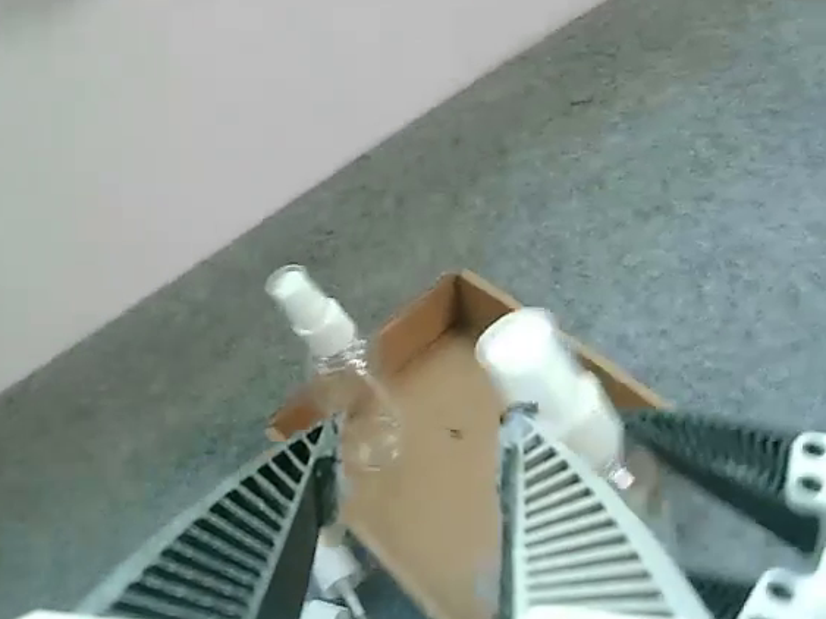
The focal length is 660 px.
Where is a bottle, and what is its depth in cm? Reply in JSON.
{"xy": [348, 387], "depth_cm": 32.0}
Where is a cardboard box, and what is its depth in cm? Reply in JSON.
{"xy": [423, 512], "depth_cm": 35.6}
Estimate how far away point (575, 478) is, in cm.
10.5
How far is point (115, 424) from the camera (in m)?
0.443
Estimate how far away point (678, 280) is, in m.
0.410
